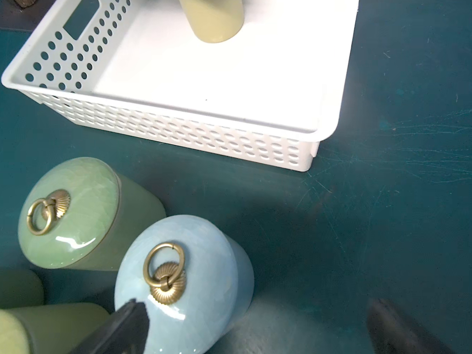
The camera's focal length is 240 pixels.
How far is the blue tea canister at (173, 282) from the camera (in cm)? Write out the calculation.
True span ≈ 8.2 cm
Edge pixels: (134, 241), (223, 334)
Apparent span = sqrt((223 - 134)^2 + (334 - 241)^2) = 129 px
Distance = focal length * true span / apparent span = 240 * 8.2 / 129 = 15.3 cm
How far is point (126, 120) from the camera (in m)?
0.26
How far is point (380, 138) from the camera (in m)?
0.26
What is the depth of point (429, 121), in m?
0.26
